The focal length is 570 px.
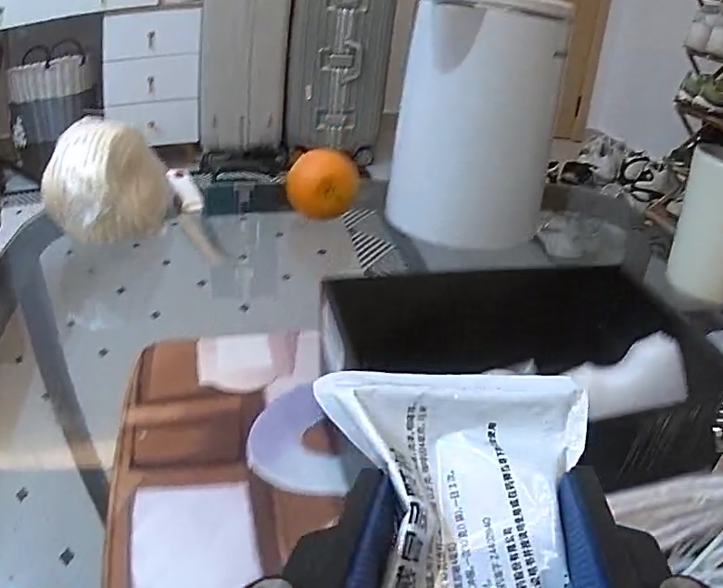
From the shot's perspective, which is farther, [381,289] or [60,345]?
[60,345]

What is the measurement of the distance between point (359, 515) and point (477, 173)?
1.310ft

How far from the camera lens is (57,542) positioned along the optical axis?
0.702 ft

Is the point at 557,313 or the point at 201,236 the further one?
the point at 201,236

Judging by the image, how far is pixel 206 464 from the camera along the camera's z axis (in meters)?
0.259

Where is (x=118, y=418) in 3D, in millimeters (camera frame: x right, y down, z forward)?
(-134, 63, 285)

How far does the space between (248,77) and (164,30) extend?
34.7 cm

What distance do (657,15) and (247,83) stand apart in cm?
170.4

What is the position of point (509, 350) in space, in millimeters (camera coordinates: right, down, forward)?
(82, 31, 308)

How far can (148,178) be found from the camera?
0.474 m

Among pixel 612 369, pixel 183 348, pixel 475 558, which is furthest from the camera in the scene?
pixel 183 348

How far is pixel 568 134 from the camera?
8.590 feet

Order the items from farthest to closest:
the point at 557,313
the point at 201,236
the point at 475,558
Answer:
the point at 201,236 → the point at 557,313 → the point at 475,558

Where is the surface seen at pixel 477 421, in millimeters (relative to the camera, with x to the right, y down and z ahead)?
(28, 31, 133)

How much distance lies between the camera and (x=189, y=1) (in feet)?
5.553

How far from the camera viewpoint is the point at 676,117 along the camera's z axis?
1.978m

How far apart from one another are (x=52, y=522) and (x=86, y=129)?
332 millimetres

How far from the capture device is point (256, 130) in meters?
1.912

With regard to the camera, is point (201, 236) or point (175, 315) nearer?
point (175, 315)

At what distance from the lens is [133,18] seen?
1638 millimetres

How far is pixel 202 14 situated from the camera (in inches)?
65.72

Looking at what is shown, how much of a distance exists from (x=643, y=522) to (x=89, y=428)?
27.0cm

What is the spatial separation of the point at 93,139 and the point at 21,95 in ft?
5.816
